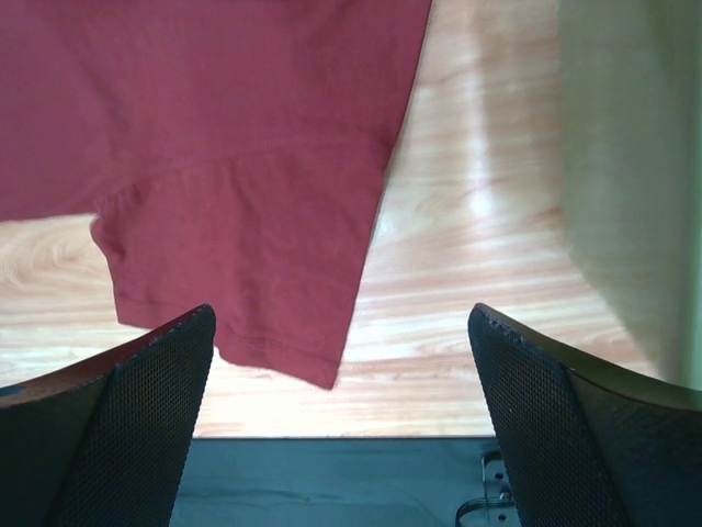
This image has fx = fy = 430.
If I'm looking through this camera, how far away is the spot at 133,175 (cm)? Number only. 29.3
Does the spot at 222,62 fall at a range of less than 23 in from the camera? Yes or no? yes
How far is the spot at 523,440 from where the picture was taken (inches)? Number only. 4.3
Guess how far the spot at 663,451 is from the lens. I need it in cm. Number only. 6.1
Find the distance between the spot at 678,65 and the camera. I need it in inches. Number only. 8.4
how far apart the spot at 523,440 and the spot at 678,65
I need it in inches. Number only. 8.6
